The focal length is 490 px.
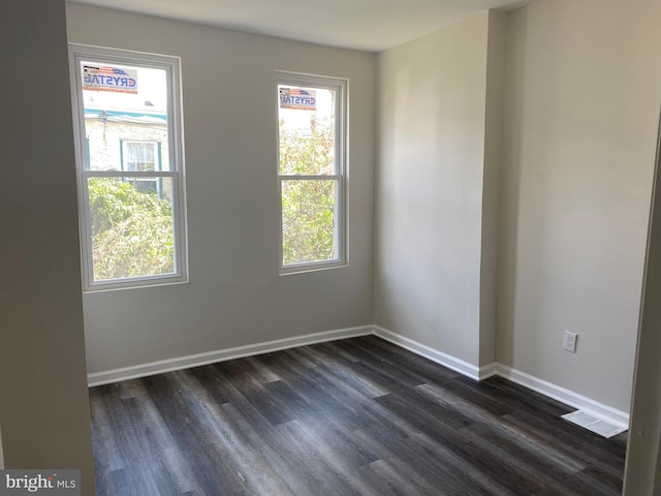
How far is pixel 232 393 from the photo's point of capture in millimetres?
3201

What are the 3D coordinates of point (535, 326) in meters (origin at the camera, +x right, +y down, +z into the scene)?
(1.35, 0.51, 3.19)

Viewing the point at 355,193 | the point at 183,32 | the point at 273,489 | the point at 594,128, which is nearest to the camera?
the point at 273,489

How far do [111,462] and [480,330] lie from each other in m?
2.40

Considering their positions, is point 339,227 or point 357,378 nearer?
point 357,378

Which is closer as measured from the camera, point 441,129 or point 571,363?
point 571,363

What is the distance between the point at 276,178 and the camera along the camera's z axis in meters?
3.83

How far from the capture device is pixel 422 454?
97.5 inches

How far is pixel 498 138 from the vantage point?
10.7 ft

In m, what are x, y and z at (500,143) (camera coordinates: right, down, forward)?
(1.15, -0.71, 3.28)

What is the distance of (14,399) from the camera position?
151 centimetres

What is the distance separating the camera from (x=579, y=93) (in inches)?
111

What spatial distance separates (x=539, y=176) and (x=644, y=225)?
68cm

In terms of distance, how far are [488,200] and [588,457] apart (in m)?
1.63

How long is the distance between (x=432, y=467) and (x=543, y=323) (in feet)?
4.29

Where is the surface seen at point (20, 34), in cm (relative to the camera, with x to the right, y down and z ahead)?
(-91, -62, 142)

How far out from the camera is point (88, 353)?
3.29 meters

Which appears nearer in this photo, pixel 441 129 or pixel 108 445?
pixel 108 445

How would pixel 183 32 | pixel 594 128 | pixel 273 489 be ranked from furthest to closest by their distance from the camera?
pixel 183 32, pixel 594 128, pixel 273 489

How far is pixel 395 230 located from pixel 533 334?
1411 mm

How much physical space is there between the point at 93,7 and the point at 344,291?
2.78 m

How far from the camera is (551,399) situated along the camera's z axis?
3076mm

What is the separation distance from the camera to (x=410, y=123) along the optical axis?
3838mm
